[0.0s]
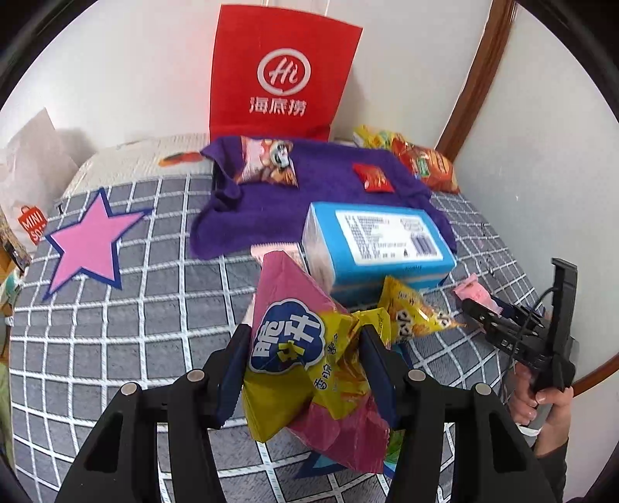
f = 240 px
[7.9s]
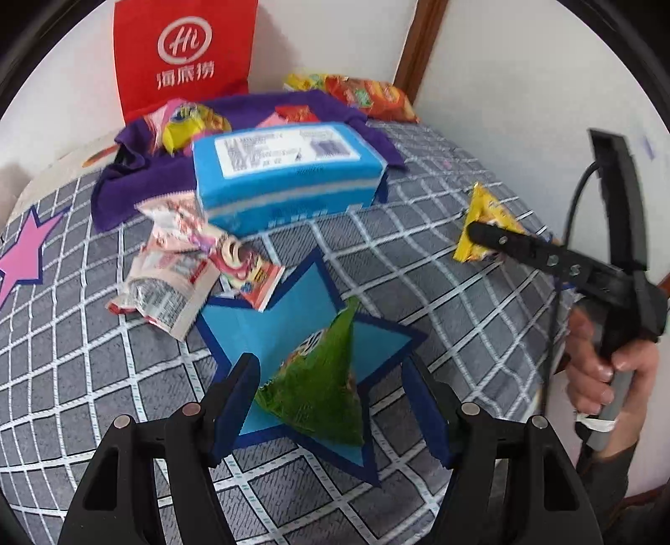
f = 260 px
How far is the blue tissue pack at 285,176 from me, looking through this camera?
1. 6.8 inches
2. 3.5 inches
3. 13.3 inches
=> 1
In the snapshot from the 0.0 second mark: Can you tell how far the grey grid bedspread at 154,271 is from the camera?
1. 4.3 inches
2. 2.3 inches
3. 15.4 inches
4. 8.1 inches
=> 4
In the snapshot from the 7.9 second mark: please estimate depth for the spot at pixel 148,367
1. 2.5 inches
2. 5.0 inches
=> 2
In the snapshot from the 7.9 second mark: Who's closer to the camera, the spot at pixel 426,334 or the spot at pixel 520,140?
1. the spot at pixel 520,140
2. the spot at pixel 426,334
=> 2
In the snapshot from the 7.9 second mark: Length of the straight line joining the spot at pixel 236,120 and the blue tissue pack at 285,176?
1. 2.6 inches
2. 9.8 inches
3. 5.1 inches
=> 2
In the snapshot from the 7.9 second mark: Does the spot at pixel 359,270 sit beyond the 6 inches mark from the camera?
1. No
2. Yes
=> 2
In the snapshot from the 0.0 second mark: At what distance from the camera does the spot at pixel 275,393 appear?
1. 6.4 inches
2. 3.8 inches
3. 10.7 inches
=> 2
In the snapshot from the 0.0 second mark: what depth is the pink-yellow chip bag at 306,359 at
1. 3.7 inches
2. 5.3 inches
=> 1
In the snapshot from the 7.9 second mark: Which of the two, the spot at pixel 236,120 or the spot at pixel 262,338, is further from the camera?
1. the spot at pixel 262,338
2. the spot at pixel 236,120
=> 2
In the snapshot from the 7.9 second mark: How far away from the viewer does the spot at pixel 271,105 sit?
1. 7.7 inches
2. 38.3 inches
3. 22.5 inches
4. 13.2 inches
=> 4
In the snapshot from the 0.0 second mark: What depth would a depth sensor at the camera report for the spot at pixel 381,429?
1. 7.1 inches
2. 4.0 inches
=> 2
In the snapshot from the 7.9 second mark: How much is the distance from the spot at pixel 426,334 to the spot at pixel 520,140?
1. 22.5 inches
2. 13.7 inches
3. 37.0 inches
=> 1
